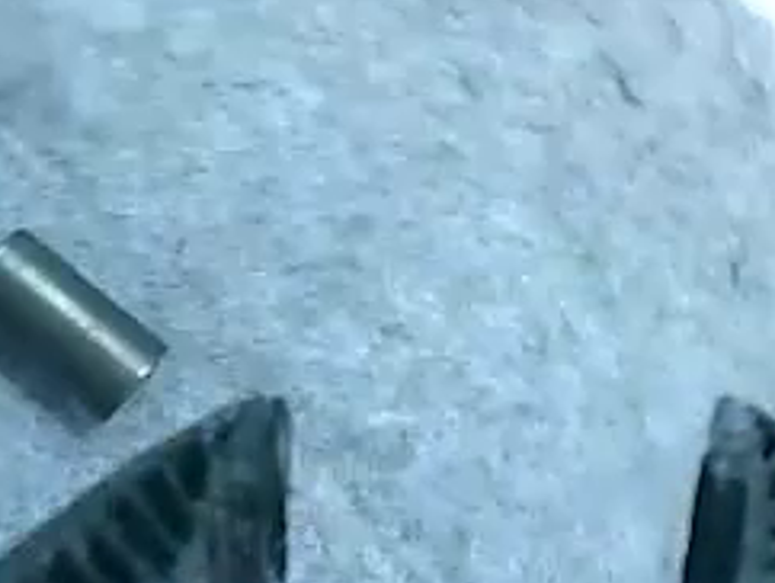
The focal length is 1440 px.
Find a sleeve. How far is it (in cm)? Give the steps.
Pixel: (65, 321)
Opposite edges: (36, 355), (92, 285)
Apparent size = √((92 − 36)² + (355 − 285)²) = 90 px
Real size ≈ 1.5 cm
Depth = focal length × real size ÷ apparent size = 1440 × 1.5 ÷ 90 = 24.0 cm
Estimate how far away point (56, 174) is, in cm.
27.3
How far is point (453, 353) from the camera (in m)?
0.281
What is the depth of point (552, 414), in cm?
28.3
